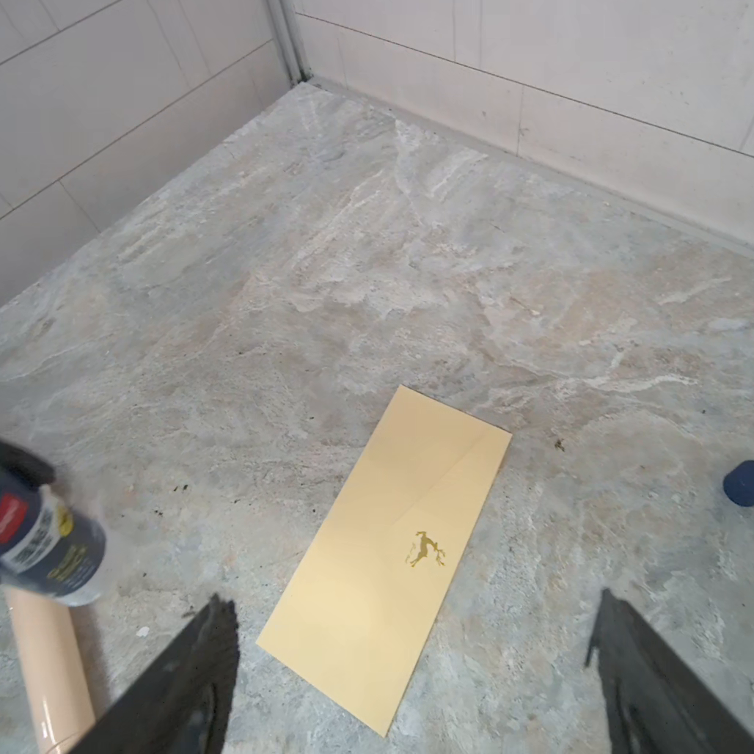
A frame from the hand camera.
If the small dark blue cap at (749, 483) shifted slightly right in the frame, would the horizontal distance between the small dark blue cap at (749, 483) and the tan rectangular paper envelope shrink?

no

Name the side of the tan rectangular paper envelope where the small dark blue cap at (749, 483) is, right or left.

right

